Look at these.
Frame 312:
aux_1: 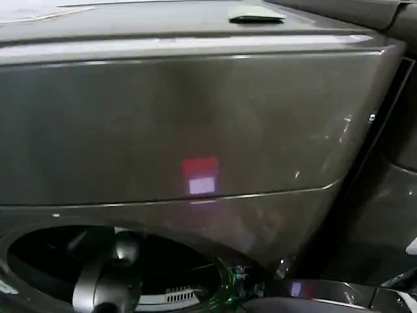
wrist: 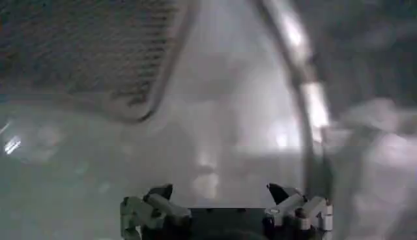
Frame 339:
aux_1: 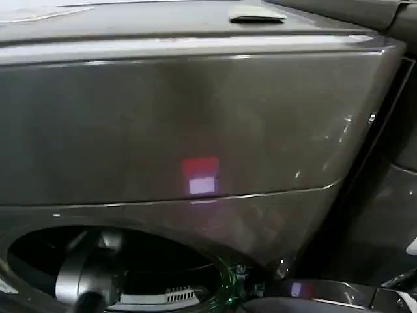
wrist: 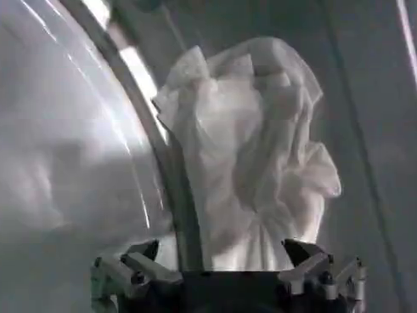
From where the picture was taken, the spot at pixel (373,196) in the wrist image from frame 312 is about 0.20 metres away.
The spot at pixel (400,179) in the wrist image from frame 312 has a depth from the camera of 0.20 metres.
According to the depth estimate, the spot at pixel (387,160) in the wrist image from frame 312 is 0.20 metres from the camera.
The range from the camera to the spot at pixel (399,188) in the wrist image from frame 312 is 0.20 metres.
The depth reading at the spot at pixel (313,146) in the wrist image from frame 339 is 0.29 metres.
